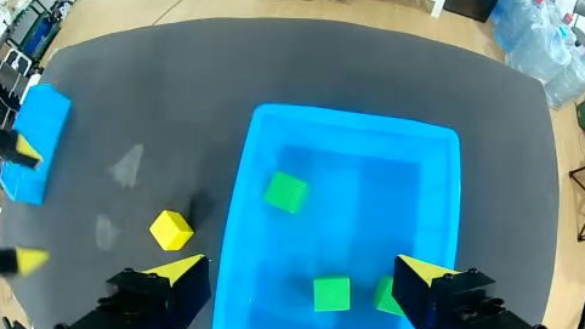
Operator: Quick one: depth of the green cube at (287, 191)?
Options: 221mm | 130mm
Robot: 221mm
Operator: Q: distance between the yellow cube at (171, 230) and the green cube at (287, 191)?
Options: 261mm | 60mm | 29mm | 125mm
Robot: 125mm
Operator: Set the gripper width for the green cube at (287, 191): how wide is it?
Options: 48mm | 33mm
Robot: 33mm
